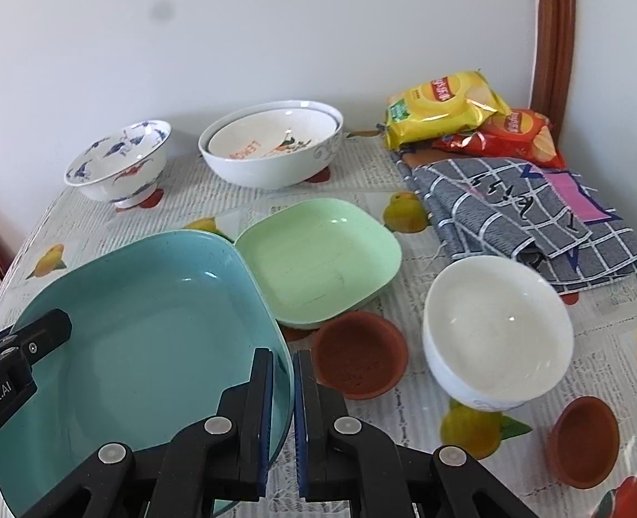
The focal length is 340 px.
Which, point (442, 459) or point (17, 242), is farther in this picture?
point (17, 242)

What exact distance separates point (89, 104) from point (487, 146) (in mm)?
645

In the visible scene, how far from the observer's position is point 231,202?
1.395 feet

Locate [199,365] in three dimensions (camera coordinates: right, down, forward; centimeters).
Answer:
(-5.3, 4.8, 14.1)

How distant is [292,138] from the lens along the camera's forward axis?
49.9cm

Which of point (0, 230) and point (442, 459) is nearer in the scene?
point (442, 459)

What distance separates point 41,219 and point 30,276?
0.552 ft

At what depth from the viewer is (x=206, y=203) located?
43.0 centimetres

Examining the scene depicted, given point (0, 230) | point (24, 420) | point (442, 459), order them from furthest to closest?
point (0, 230) → point (24, 420) → point (442, 459)

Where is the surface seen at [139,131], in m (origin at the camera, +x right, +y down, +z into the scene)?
(-0.293, -0.218, 0.481)

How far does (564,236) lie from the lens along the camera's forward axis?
0.987 feet

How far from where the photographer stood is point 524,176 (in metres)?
0.348

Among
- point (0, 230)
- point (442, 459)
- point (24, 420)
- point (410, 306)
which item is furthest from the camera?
point (0, 230)

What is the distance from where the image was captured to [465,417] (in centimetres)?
22.0

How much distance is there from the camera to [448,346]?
240mm

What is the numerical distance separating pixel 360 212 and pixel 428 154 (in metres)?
0.194

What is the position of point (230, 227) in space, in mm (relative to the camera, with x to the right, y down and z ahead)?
(-100, -36, 378)

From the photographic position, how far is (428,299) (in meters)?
0.227

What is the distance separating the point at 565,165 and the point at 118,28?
69.2 cm

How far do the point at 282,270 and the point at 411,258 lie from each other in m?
0.130

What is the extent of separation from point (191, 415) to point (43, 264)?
428 millimetres

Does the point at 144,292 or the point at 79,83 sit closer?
the point at 144,292

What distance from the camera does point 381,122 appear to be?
55.9cm
